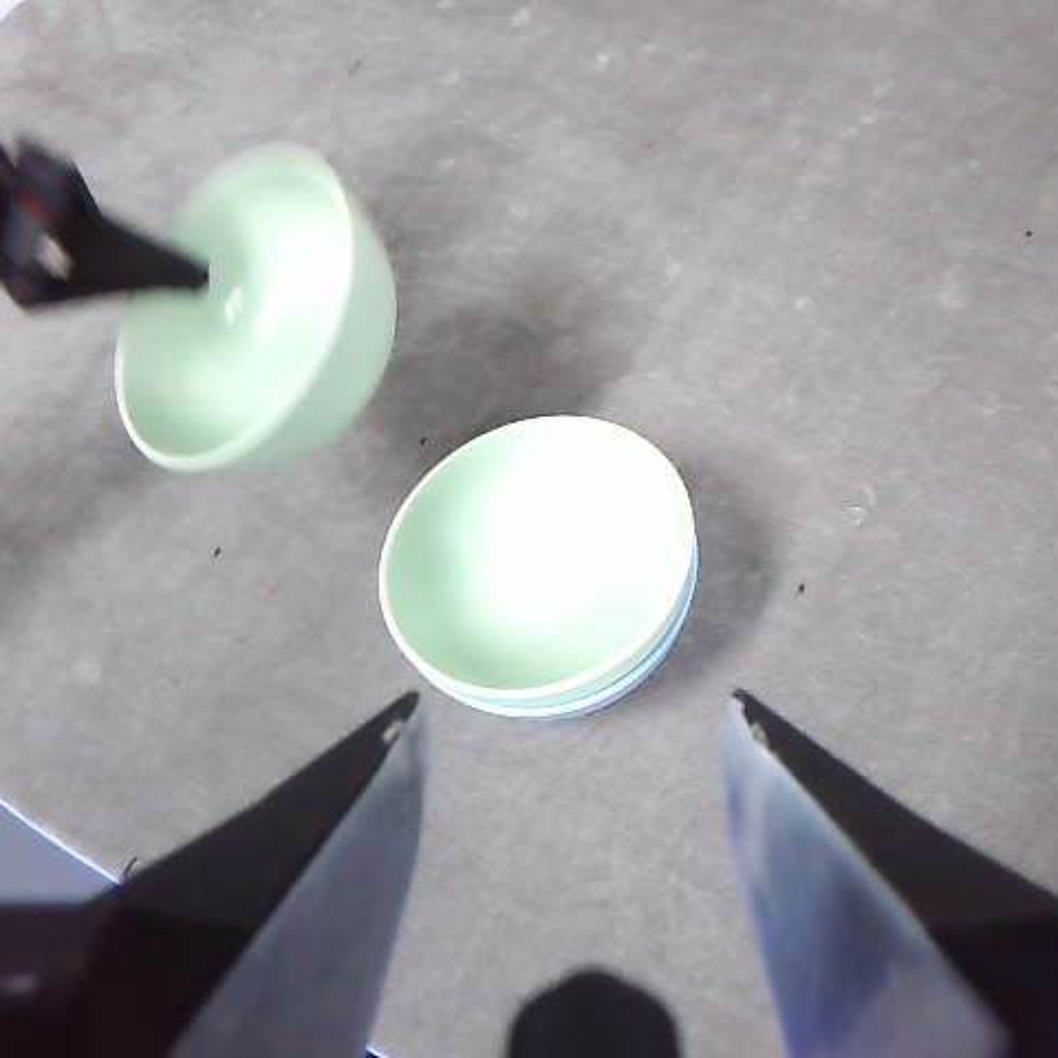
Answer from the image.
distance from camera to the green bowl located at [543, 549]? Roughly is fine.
That's 47 cm.
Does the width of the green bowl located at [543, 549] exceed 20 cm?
no
